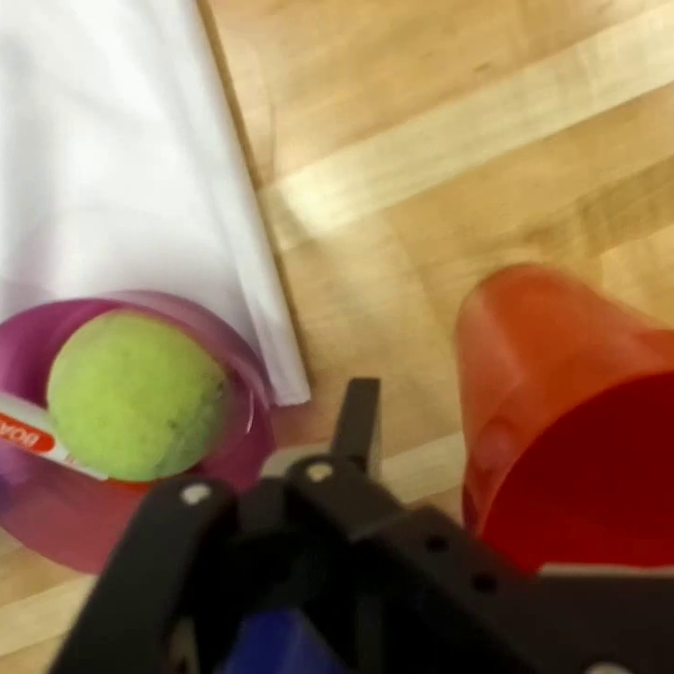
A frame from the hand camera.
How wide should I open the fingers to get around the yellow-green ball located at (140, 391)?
About 6.0 cm.

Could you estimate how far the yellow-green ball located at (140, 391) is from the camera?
About 22.7 cm.

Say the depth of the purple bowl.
About 28.0 cm.

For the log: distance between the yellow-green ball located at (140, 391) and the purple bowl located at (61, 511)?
About 9.4 cm.

